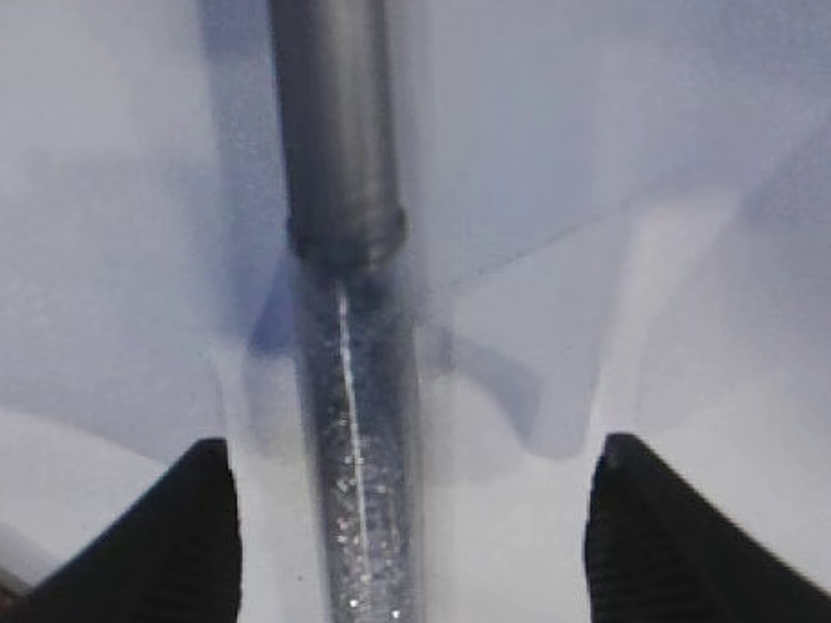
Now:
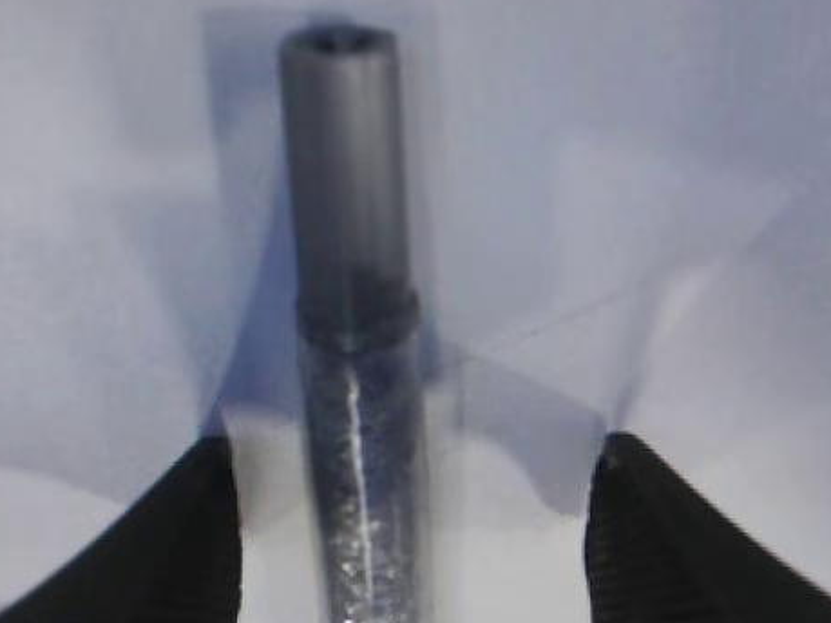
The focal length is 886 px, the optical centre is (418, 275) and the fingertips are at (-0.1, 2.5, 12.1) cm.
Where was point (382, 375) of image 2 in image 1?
[371, 291]
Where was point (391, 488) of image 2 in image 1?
[381, 403]
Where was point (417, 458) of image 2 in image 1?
[406, 375]
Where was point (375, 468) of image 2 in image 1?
[365, 383]
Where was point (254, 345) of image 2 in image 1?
[247, 264]
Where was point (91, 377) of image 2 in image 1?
[90, 301]
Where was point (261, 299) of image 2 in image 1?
[253, 219]
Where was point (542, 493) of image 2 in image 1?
[535, 432]
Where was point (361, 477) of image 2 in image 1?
[351, 391]
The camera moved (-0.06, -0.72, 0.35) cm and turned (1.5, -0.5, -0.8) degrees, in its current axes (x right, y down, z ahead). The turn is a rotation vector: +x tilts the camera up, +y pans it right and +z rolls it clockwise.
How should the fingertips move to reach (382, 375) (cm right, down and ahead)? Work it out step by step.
Match in image 1: (371, 291)
Lens distortion: small
With the camera's turn undone = (371, 291) rotated by (-1.5, 0.5, 0.8) degrees = (378, 314)
Shift in y = 314 - 375 = -61 px
Pixels from centre = 314 - 275 = 39 px
Depth = (focal length · move down - pixels from centre · move ahead) / shift = (886 · (-0.72) - 39 · 0.35) / (-61) = (-637.92 - 13.65) / (-61) = -651.57 / (-61) = 10.7 cm
Right of the camera = (x - centre x) · depth / focal length = (382 - 418) · 10.7 / 886 = -0.4 cm
Down from the camera = (y - centre y) · depth / focal length = (375 - 275) · 10.7 / 886 = 1.2 cm
Offset = (right, down, depth) - fingertips = (-0.4, 1.2, 10.7) - (-0.1, 2.5, 12.1) = (-0.3, -1.3, -1.4) cm
Between the fingers? maybe
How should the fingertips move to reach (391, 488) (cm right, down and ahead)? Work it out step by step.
Match in image 1: (381, 403)
Lens distortion: small
With the camera's turn undone = (381, 403) rotated by (-1.5, 0.5, 0.8) degrees = (387, 426)
Shift in y = 426 - 488 = -62 px
Pixels from centre = 426 - 275 = 151 px
Depth = (focal length · move down - pixels from centre · move ahead) / shift = (886 · (-0.72) - 151 · 0.35) / (-62) = (-637.92 - 52.85) / (-62) = -690.77 / (-62) = 11.1 cm
Right of the camera = (x - centre x) · depth / focal length = (391 - 418) · 11.1 / 886 = -0.3 cm
Down from the camera = (y - centre y) · depth / focal length = (488 - 275) · 11.1 / 886 = 2.7 cm
Offset = (right, down, depth) - fingertips = (-0.3, 2.7, 11.1) - (-0.1, 2.5, 12.1) = (-0.2, 0.2, -1.0) cm
Between the fingers? yes
